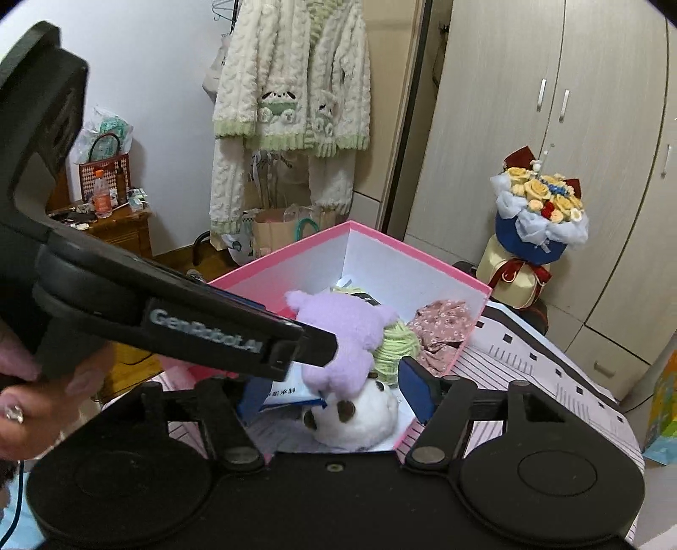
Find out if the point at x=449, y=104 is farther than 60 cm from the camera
yes

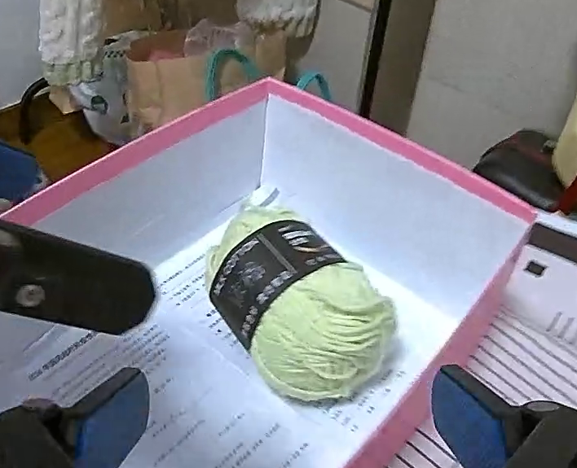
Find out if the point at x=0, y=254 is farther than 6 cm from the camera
yes

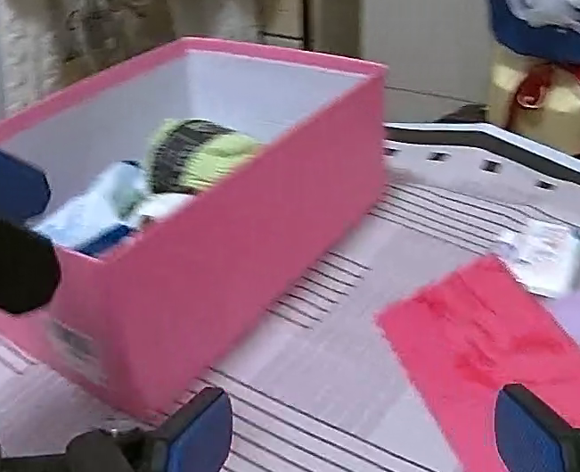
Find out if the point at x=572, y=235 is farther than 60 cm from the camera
no

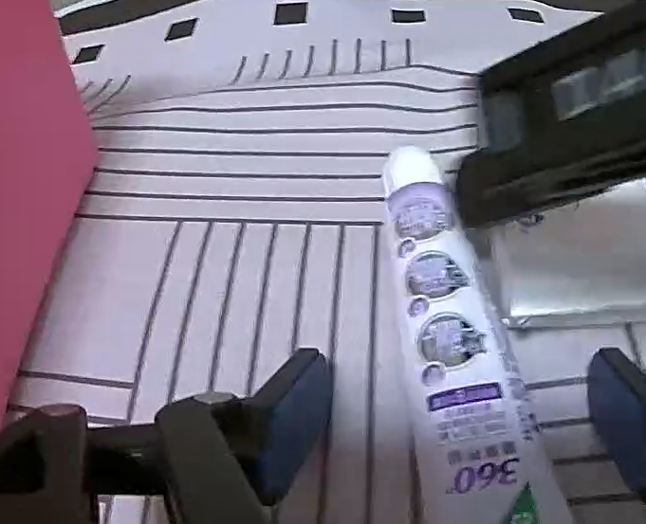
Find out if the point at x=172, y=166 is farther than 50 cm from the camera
no

